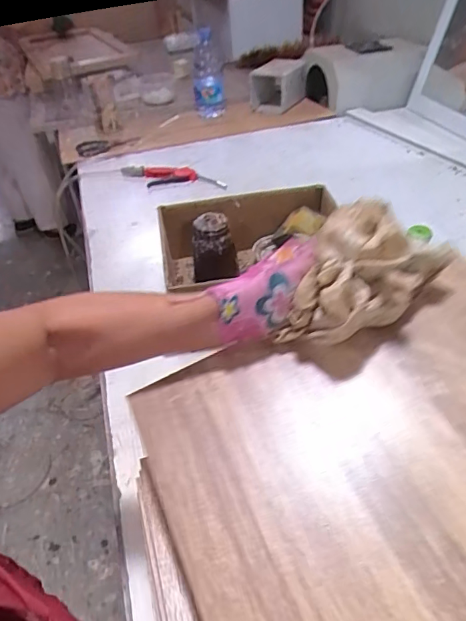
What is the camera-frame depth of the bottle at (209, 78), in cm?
142.3
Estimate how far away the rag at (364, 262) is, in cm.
40.9
